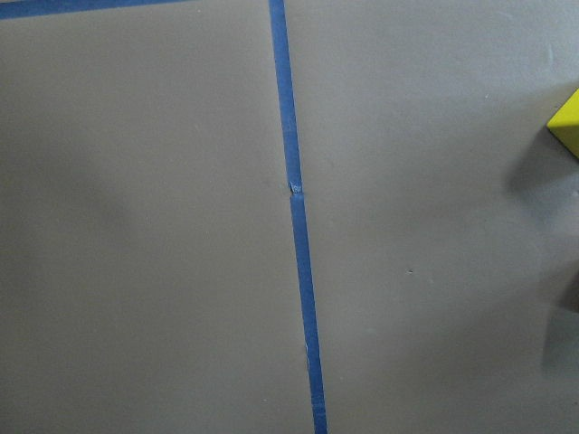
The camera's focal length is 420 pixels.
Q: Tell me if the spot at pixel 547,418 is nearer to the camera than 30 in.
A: Yes.
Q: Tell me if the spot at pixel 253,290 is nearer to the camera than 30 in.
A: Yes.
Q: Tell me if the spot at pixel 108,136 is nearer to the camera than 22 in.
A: Yes.
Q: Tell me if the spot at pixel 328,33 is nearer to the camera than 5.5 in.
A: No.
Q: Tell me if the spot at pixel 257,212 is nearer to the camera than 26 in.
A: Yes.
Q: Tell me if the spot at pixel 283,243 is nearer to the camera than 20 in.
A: Yes.
